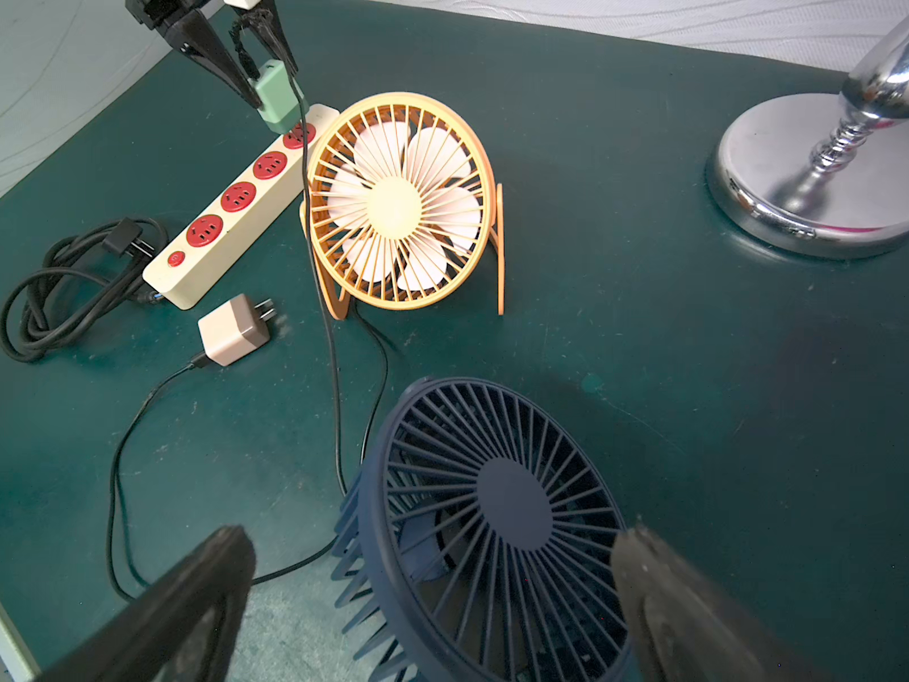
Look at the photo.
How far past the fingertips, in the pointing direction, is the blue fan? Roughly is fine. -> 5 cm
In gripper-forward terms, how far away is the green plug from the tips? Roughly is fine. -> 35 cm
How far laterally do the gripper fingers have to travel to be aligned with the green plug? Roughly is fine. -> 14 cm to the left
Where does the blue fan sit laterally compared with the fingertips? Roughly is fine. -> 3 cm to the right
